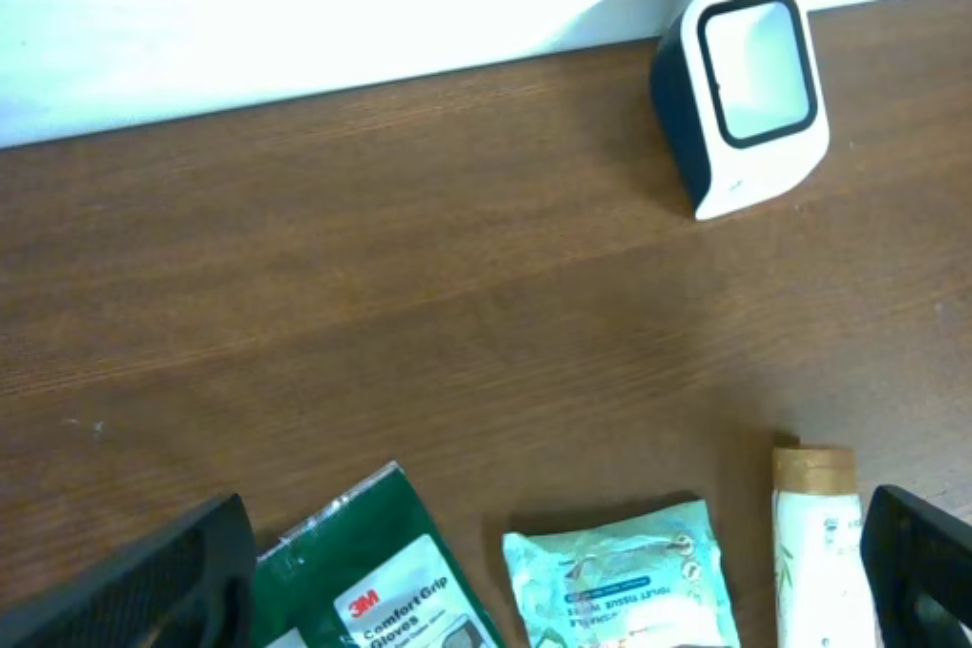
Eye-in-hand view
shift to point the jaws at the pack at (359, 584) = 110 mm left; 210 mm down
in-plane offset from the gripper axis to the white tube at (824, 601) = 151 mm right; 237 mm down
jaw tips to the white tube forward along the tool axis = 173 mm
fingers to the pack at (359, 584) forward along the tool axis = 162 mm
